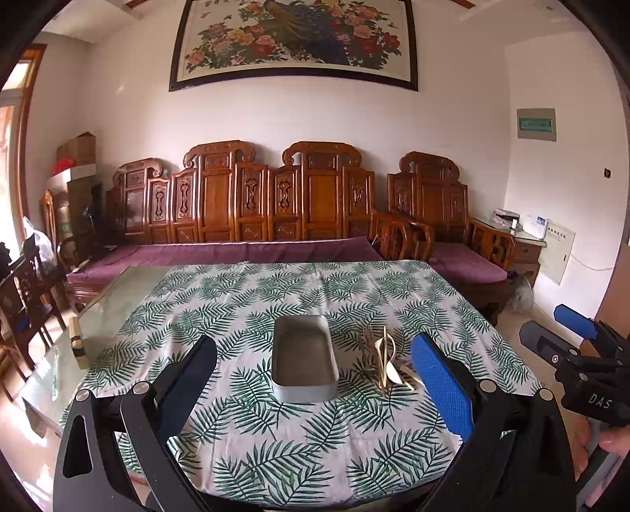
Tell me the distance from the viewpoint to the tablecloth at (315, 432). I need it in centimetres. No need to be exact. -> 34cm
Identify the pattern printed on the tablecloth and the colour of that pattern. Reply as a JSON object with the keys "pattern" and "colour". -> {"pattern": "leaves", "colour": "green"}
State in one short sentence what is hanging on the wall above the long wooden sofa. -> A framed picture of flowers hangs on the wall above the long wooden sofa.
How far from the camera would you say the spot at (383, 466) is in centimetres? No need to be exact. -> 28cm
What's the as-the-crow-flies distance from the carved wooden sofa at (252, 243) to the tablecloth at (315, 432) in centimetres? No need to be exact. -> 128cm
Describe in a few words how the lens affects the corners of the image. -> Dark, rounded corners from a wide-angle lens
